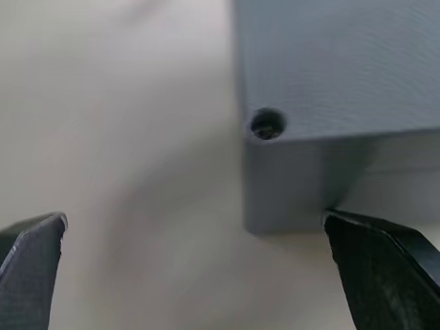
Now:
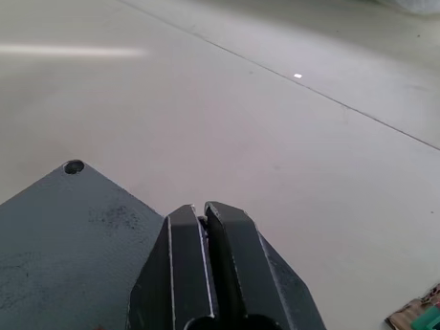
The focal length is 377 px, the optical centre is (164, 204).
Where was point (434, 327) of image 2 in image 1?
out of view
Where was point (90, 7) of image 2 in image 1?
out of view
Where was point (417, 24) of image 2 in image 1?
out of view
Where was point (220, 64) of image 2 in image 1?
out of view
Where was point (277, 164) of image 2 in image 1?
out of view
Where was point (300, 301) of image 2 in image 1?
on the gripper
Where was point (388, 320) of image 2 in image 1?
out of view
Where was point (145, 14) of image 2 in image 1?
out of view
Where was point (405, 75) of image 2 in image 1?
out of view
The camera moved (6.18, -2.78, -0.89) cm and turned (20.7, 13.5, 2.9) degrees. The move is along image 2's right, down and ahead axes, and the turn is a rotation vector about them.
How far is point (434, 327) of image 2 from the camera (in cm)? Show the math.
Same point in image 1: out of view, so can't triangulate
Estimated depth ≈ 14.2 cm
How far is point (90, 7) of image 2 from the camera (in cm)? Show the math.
Same point in image 1: out of view, so can't triangulate
Estimated depth ≈ 38.2 cm
